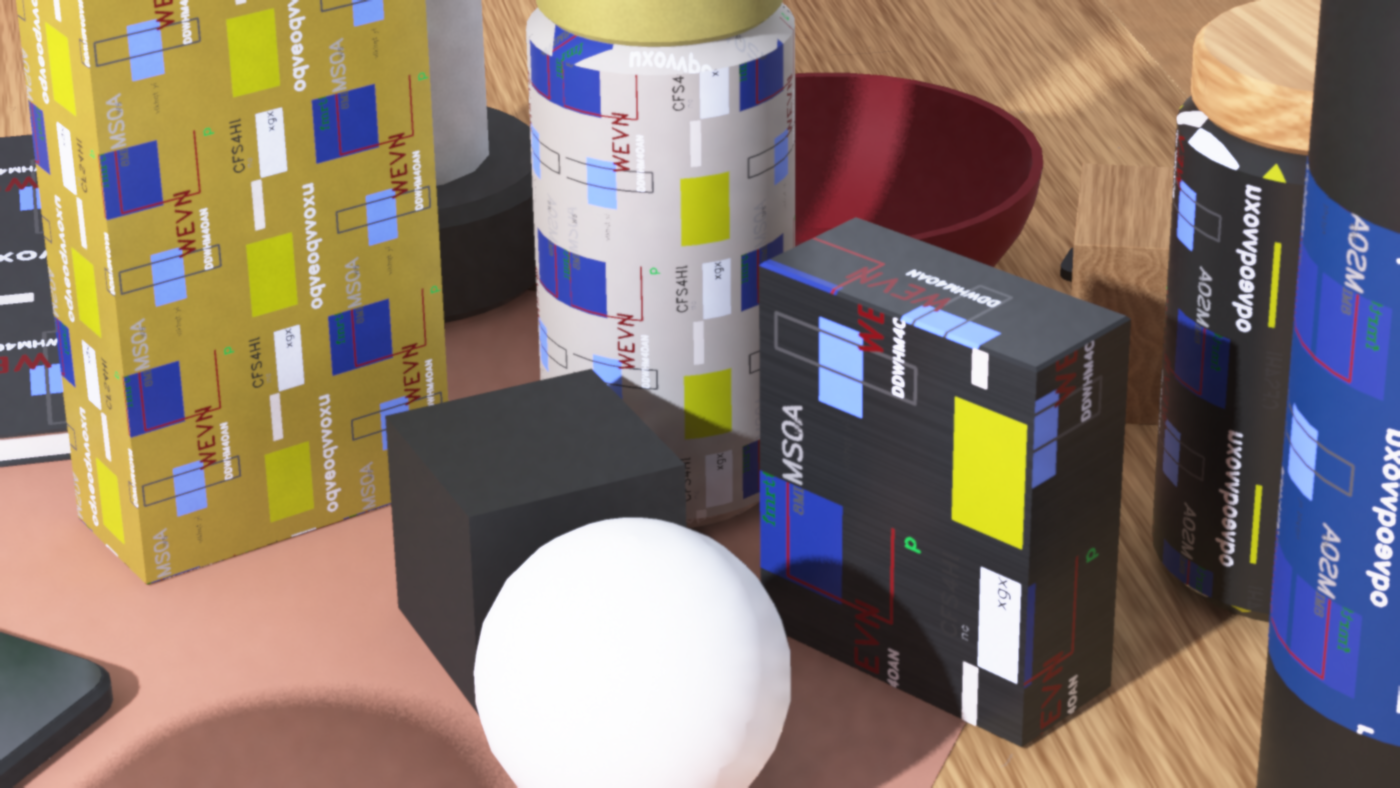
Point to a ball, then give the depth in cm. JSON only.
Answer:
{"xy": [633, 663], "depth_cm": 64.7}

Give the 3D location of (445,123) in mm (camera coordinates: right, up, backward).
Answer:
(-71, 75, -893)

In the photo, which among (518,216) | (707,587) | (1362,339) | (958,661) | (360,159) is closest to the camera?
(1362,339)

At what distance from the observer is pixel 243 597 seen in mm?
774

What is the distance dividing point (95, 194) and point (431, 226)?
3.49 inches

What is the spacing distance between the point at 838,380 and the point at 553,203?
0.314 ft

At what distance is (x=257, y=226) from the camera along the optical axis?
757mm

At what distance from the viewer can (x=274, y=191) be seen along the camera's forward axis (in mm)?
756

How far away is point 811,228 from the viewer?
94.3 centimetres

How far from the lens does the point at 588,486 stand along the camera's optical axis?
2.343 feet

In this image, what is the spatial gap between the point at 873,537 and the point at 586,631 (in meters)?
0.10

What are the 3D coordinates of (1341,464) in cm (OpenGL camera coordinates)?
(12.5, -1.4, -62.7)

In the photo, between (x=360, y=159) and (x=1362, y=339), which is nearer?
(x=1362, y=339)

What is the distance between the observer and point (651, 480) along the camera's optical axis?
2.363 ft

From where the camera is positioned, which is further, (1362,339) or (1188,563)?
(1188,563)

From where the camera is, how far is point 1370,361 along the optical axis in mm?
612

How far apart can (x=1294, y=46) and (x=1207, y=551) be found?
0.12 meters

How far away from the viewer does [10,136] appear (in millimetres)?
999
